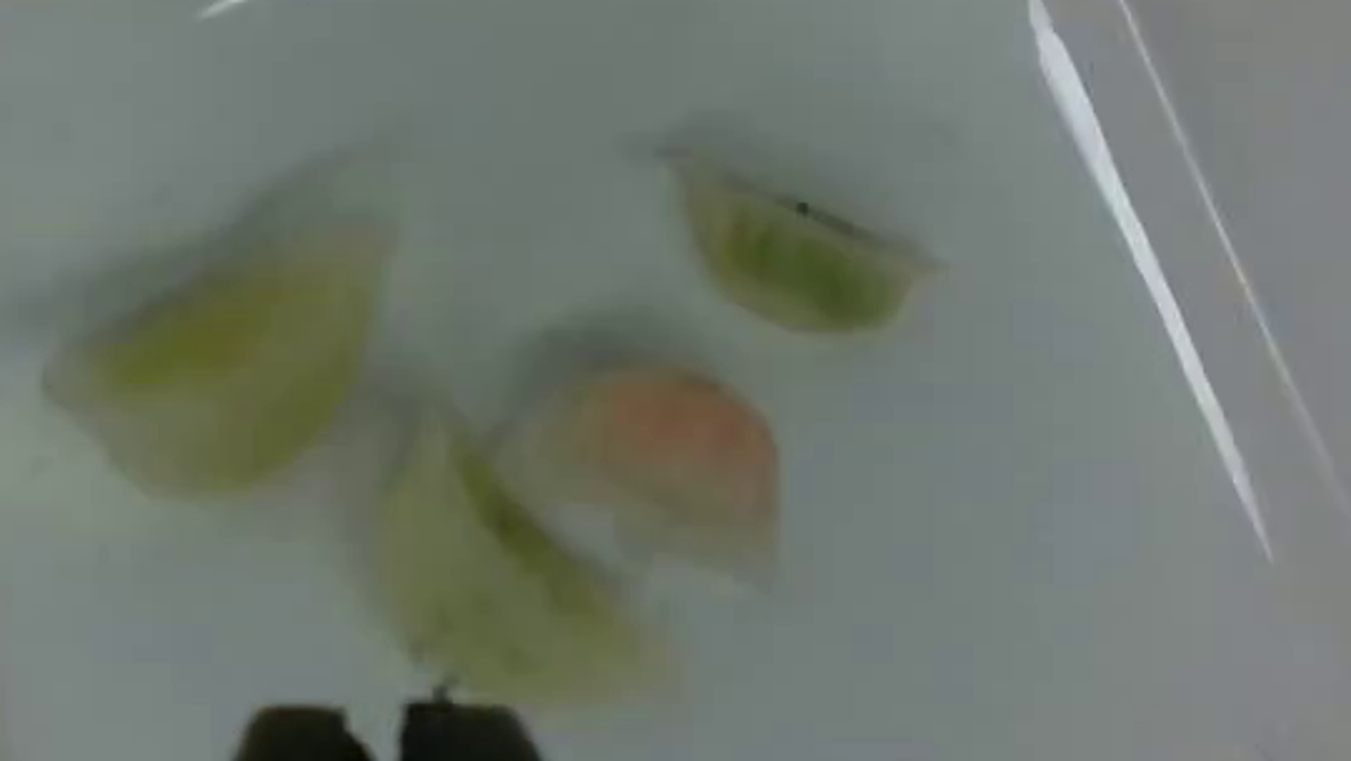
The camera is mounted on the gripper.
To fit around the pale green dumpling at (816, 274), the fingers should spread 2.0 centimeters.
Measured along its longest side, the pale green dumpling at (816, 274) is about 4.1 centimeters.
From where the picture was taken, the pale green dumpling at (816, 274) is about 37.7 centimeters away.
